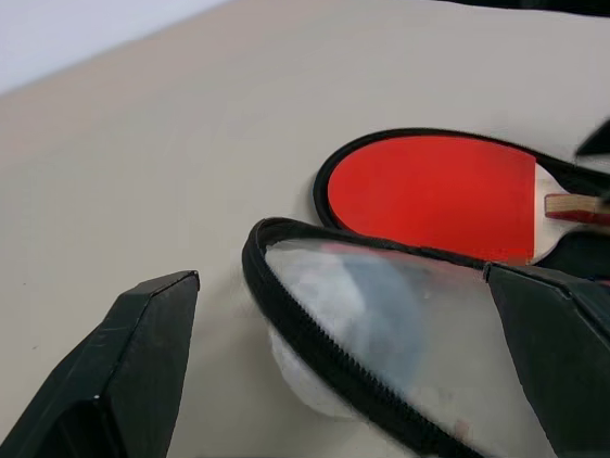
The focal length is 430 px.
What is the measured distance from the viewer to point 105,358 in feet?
0.205

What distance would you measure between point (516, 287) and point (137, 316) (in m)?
0.076

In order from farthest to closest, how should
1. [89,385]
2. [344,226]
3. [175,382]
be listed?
[344,226] → [175,382] → [89,385]

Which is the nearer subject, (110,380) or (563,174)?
(110,380)

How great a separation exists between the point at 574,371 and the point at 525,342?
1.6 cm

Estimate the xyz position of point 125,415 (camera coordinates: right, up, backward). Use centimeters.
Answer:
(-2.7, -2.8, -6.2)

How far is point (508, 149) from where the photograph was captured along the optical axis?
31.5 centimetres

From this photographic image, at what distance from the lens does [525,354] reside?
0.087 metres

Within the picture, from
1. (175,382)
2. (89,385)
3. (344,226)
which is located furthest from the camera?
(344,226)

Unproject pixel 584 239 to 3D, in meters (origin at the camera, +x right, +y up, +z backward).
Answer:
(0.165, -0.006, -0.252)

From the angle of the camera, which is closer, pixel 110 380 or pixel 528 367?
pixel 110 380

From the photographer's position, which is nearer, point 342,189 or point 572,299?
point 572,299

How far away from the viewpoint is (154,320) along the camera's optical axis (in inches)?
2.95

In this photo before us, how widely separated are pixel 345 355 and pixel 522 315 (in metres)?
0.038

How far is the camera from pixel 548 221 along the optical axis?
260mm

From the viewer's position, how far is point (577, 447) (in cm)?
7.0

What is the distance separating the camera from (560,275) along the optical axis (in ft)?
0.277

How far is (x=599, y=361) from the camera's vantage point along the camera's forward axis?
0.066 m

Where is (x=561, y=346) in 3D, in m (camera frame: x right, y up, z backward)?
(0.045, -0.021, -0.075)

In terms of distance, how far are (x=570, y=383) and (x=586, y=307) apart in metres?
0.013

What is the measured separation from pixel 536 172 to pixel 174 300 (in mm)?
283

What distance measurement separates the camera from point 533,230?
255 mm

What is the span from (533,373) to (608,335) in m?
0.022
